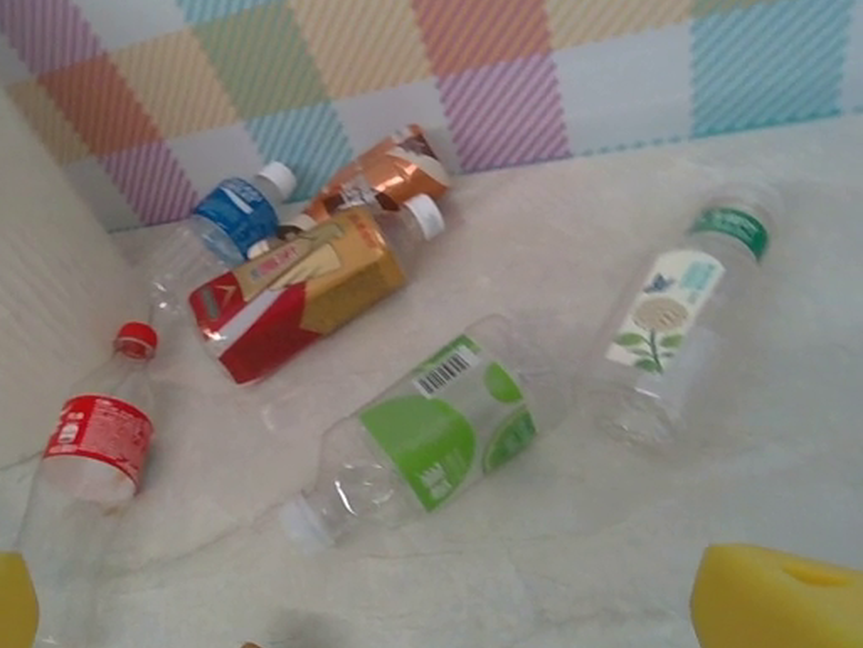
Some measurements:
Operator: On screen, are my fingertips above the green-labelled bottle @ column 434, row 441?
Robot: No.
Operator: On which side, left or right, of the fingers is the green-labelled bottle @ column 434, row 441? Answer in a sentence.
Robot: Relative to my fingers, the green-labelled bottle @ column 434, row 441 is on my right.
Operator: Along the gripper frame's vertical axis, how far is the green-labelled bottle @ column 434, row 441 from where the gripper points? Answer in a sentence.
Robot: For the arm to point straight at the green-labelled bottle @ column 434, row 441, its up/down shift in the end effector's frame is 11.6 centimeters down.
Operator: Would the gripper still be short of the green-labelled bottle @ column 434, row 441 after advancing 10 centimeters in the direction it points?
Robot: yes
